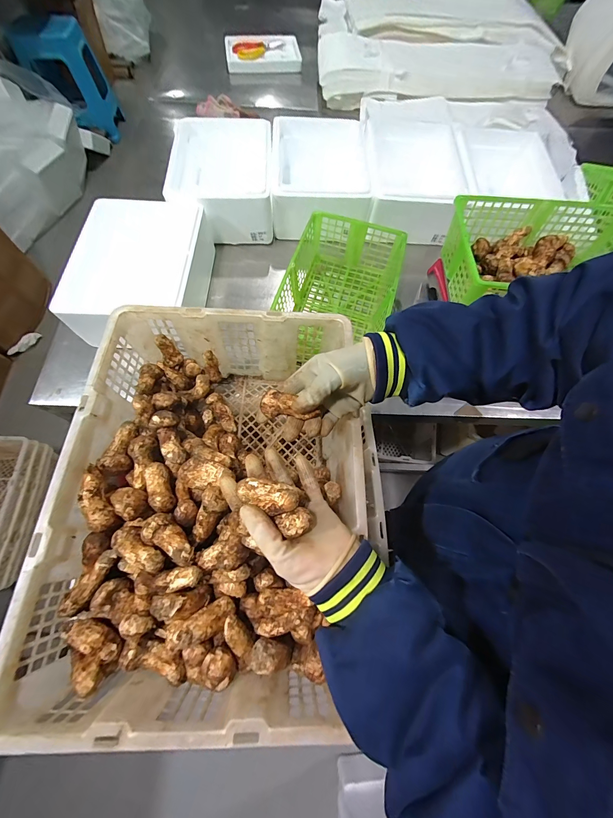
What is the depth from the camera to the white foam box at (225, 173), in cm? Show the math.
Opposite edges: (218, 118), (218, 244)
Physical size parallel to the image plane ≈ 31.7 cm
Size in pixels = 244 - 118 = 126 px
Focal length ≈ 300 px
Depth = focal length * physical size / size in pixels = 300 * 31.7 / 126 = 75.5 cm
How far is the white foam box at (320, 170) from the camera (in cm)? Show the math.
Opposite edges: (297, 117), (297, 240)
Physical size parallel to the image plane ≈ 31.6 cm
Size in pixels = 240 - 117 = 123 px
Depth = focal length * physical size / size in pixels = 300 * 31.6 / 123 = 77.1 cm
